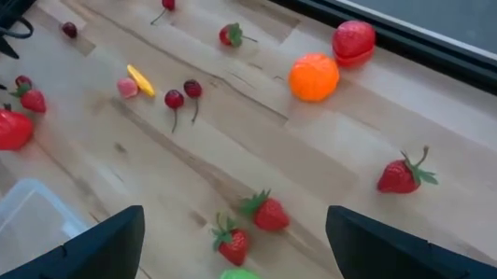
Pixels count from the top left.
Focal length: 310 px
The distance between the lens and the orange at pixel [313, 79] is 0.314 metres.
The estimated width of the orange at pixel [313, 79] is 0.050 metres.
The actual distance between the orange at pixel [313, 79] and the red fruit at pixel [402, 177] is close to 0.127 metres.
